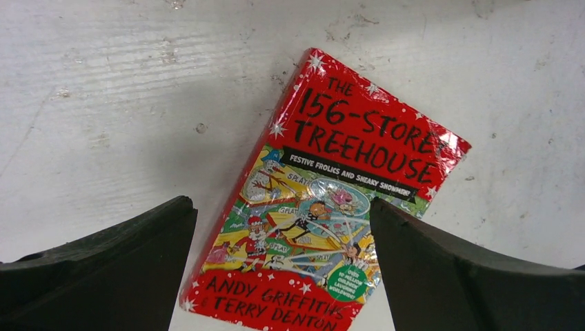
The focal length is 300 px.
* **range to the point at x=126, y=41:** 17.4 cm
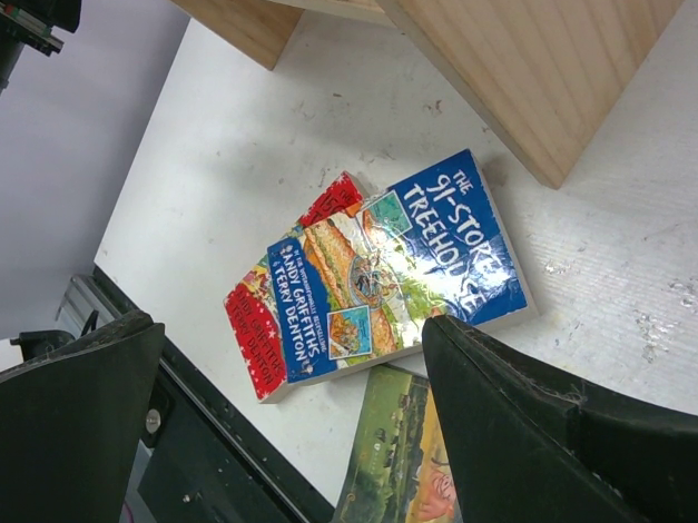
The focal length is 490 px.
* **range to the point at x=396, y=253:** 37.9 cm
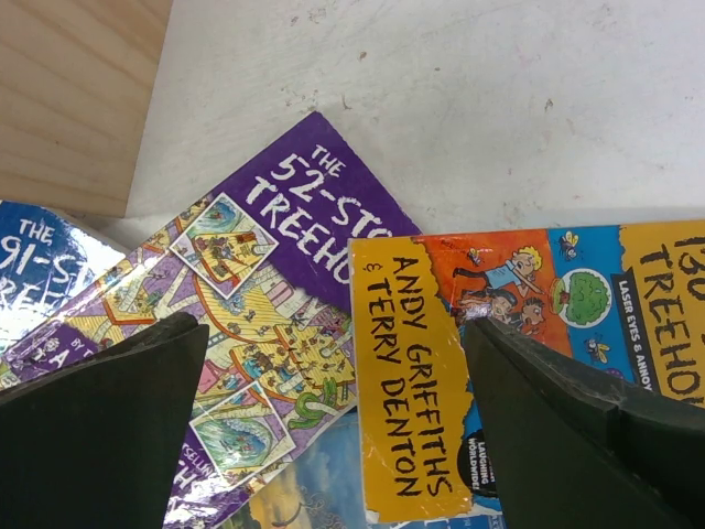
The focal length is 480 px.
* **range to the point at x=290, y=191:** 24.3 cm
